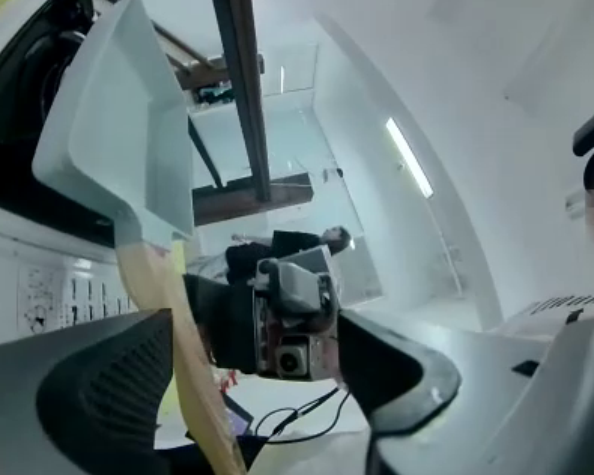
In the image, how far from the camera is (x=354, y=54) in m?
1.75

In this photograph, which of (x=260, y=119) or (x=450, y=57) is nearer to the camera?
(x=260, y=119)

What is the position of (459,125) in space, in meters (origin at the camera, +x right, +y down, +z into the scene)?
(1.301, -0.807, 1.470)

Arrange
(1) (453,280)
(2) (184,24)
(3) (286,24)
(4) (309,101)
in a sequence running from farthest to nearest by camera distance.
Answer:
1. (4) (309,101)
2. (1) (453,280)
3. (3) (286,24)
4. (2) (184,24)

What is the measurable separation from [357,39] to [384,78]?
59.8cm

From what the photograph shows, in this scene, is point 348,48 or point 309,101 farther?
point 309,101

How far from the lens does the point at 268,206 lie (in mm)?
1364

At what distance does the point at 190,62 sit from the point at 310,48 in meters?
2.03

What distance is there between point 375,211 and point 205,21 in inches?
124.20

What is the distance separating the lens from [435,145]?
4.625ft

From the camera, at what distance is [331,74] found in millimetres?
3047

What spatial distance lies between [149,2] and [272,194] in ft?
5.64

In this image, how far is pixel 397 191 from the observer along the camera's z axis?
10.987 ft

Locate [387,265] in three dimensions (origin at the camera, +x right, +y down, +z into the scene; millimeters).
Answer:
(1297, 417, 3251)

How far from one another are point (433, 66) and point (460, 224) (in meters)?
1.50

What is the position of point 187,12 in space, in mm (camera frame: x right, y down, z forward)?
(-780, -1690, 1058)

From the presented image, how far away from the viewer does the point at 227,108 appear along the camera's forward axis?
11.652 feet

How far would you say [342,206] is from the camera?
3.38 meters

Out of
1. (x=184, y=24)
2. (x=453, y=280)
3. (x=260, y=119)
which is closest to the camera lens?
(x=260, y=119)

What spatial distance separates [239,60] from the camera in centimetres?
41.5

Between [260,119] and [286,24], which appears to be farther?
[286,24]

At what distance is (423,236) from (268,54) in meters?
3.54

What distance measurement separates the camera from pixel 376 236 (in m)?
3.31
